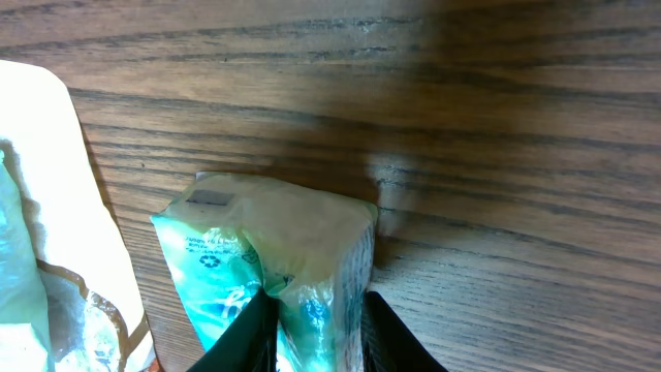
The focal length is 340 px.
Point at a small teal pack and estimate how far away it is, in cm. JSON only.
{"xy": [255, 233], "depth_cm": 7.7}
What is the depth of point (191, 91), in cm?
8.1
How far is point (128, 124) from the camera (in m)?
0.09
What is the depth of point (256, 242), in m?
0.08
